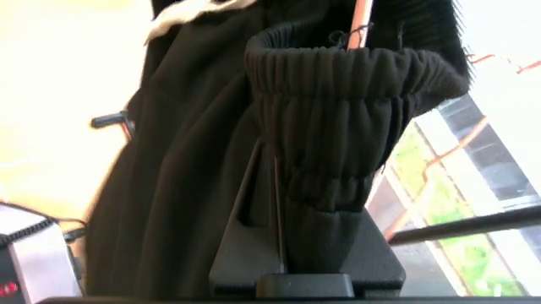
1. Need depth of the surface at (70,101) from the camera. (Unit: m) Round it. Number only.
1.06
2. If you measured straight from the surface at (20,189) to the surface at (70,101) with a ruler, what would you get in m? Round it. Number only.
0.37
3. Give the depth of the surface at (47,91) relative to the camera. (Unit: m) Round it. Number only.
1.03
4. Has the surface at (20,189) got more than 0.4 m of space between it and the camera? Return a boolean.
True
